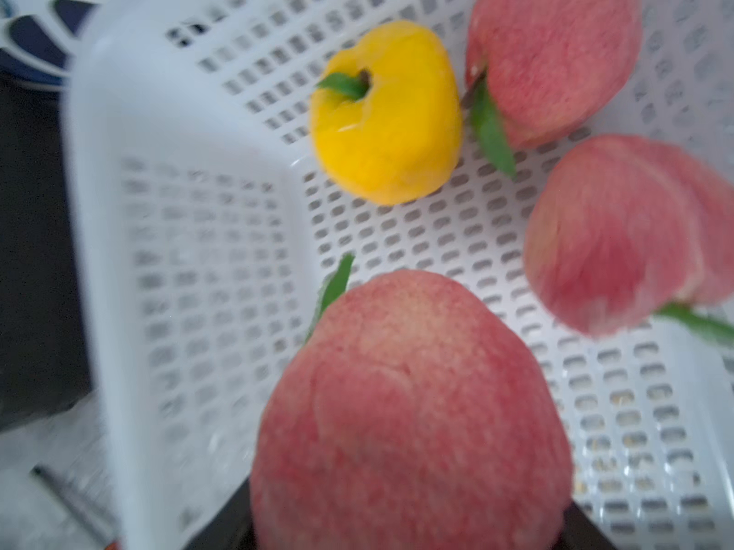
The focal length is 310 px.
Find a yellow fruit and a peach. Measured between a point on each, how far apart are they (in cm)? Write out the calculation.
Yellow fruit: at (388, 138), depth ~ 13.6 cm
Peach: at (557, 50), depth ~ 11.6 cm
Gap across the image ~ 6.8 cm
Depth gap = 13.6 - 11.6 = 2.0 cm
Distance = sqrt(gap across the image**2 + depth gap**2) = sqrt(6.8**2 + 2.0**2) = 7.1 cm
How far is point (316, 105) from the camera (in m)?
0.144
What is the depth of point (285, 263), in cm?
21.6
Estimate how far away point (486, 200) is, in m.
0.179
